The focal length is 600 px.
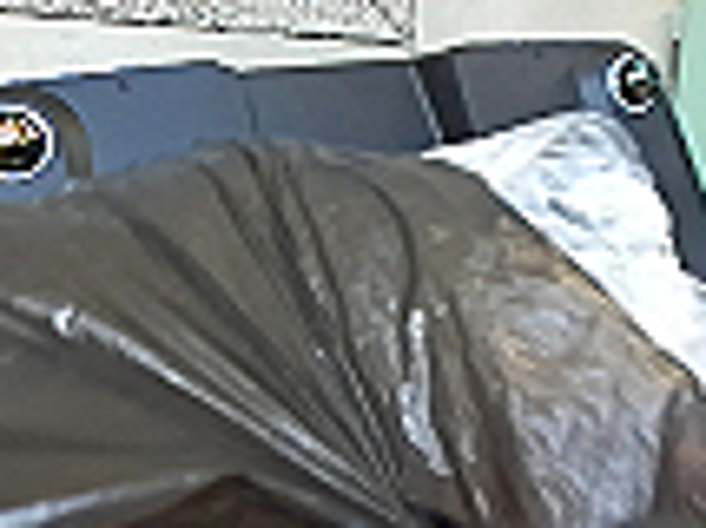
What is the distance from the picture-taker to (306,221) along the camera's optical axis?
0.484 ft

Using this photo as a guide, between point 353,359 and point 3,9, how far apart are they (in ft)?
2.44

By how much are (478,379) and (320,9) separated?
80.9 centimetres

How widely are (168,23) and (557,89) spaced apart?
0.48 metres

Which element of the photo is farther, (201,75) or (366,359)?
(201,75)

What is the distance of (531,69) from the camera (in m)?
0.60

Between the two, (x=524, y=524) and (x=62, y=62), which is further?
(x=62, y=62)

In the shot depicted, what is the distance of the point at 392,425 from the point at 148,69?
1.391ft

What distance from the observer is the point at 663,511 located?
0.453 ft

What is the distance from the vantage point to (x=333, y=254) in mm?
142

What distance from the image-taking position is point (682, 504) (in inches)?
5.63

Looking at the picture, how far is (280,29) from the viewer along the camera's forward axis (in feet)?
2.66

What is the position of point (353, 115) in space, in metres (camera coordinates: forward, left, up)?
(0.546, 0.001, 0.135)

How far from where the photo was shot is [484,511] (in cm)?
12.3

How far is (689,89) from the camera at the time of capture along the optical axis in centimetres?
105.9

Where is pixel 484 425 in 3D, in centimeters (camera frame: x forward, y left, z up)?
(12.9, -2.7, -3.4)

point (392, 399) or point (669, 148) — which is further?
point (669, 148)
